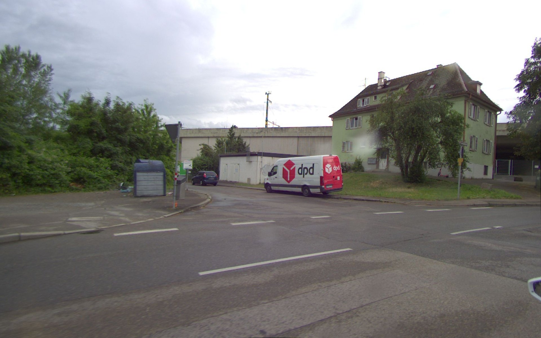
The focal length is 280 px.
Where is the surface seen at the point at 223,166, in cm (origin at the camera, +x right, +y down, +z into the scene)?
(-674, -67, 3841)

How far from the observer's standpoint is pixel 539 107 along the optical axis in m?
24.7

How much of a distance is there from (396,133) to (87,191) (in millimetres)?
20332

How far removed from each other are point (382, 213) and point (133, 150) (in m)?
20.1

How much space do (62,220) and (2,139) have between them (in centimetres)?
1057

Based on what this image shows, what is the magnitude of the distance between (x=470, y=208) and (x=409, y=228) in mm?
6604

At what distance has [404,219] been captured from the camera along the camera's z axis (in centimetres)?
907

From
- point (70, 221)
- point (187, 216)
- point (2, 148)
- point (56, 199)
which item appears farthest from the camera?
point (2, 148)

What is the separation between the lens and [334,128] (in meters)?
37.9

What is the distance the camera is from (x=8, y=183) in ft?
45.6

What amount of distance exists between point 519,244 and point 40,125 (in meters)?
29.9

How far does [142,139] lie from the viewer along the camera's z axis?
74.0 ft

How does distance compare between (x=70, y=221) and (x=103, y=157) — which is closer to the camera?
(x=70, y=221)

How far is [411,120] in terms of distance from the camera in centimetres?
2015

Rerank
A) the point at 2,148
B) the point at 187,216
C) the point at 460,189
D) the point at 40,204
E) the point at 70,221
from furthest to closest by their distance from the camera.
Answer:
the point at 460,189, the point at 2,148, the point at 40,204, the point at 187,216, the point at 70,221

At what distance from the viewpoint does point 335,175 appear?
694 inches

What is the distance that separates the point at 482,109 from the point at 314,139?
27.0 meters

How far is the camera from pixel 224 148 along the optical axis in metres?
40.5

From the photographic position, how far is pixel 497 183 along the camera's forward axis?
22.7 m

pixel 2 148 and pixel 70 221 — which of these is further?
pixel 2 148

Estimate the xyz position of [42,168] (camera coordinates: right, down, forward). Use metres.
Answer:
(-12.50, -0.12, 15.08)

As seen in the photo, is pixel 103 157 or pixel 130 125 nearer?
pixel 103 157

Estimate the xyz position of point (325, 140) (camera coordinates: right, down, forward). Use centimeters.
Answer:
(976, -540, 5105)
